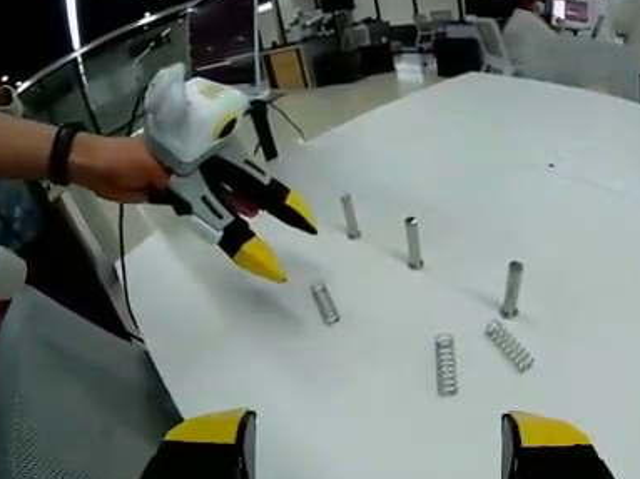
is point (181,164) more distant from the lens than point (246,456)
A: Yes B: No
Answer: A
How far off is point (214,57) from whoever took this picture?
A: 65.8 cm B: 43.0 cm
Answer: A
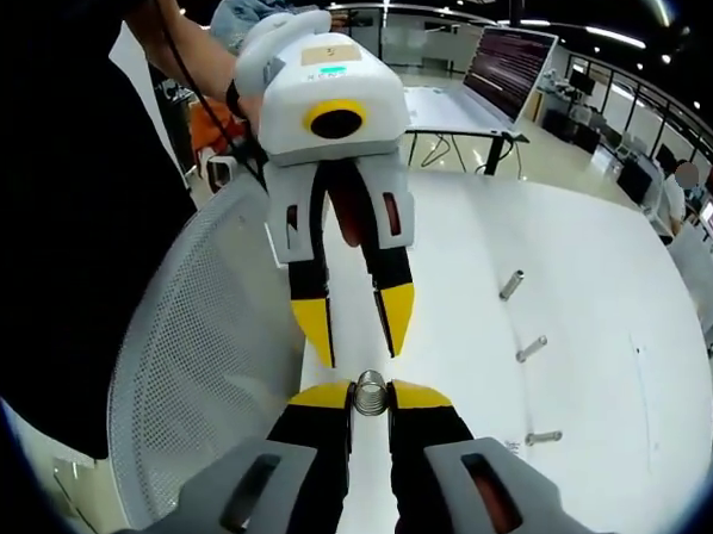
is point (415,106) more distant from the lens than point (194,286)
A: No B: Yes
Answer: B
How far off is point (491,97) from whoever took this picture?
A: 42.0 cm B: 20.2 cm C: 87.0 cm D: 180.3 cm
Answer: A
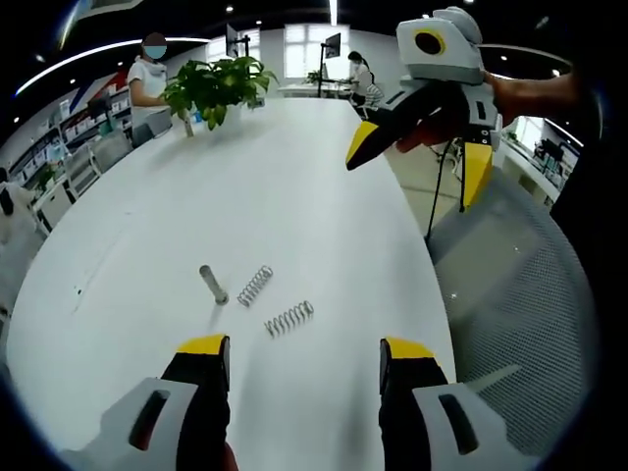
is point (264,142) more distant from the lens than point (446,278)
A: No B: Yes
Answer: B
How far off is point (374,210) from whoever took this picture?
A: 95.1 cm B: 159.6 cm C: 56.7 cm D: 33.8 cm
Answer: D
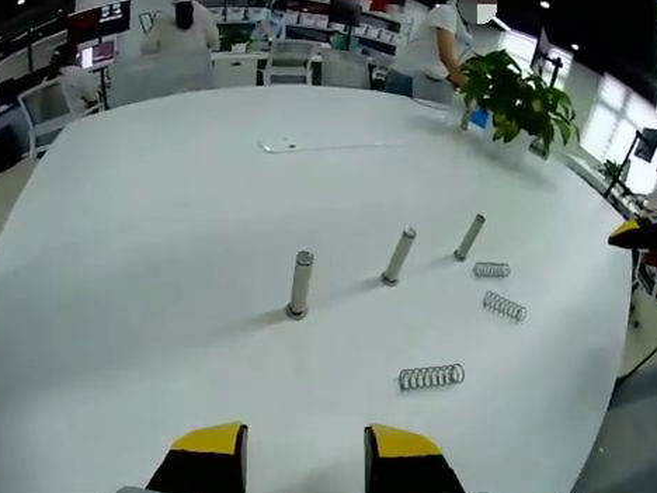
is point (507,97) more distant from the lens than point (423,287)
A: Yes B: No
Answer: A
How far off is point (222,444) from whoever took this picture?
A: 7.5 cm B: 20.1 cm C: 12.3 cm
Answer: A
